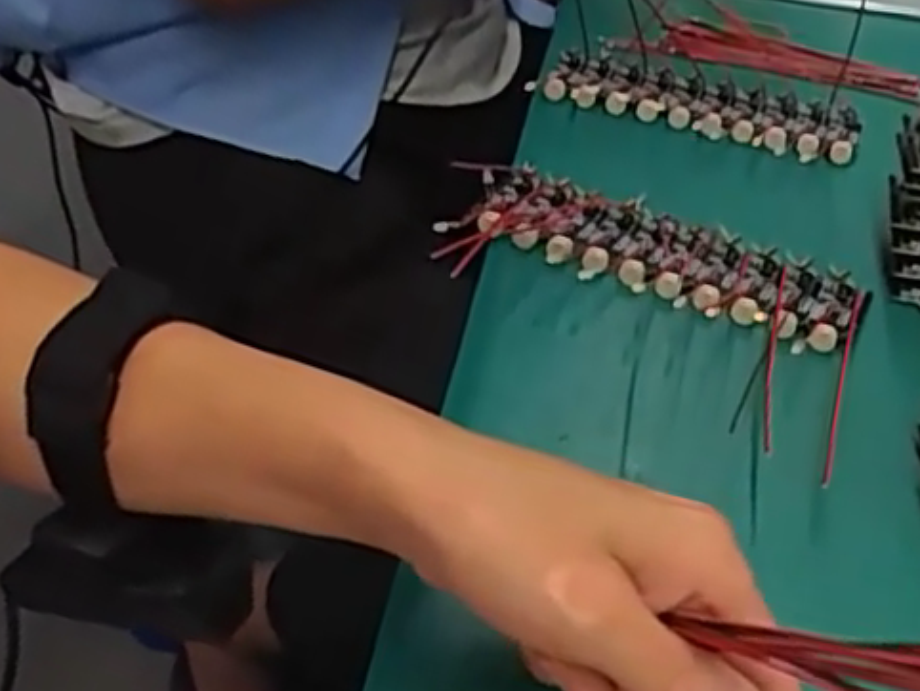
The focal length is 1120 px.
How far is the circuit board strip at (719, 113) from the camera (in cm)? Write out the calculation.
Edges: (549, 69), (858, 145)
Actual size: about 15.7 cm
Size in pixels = sqrt((858 - 549)^2 + (145 - 69)^2) = 318 px
Depth = focal length * actual size / size in pixels = 1120 * 15.7 / 318 = 55.3 cm
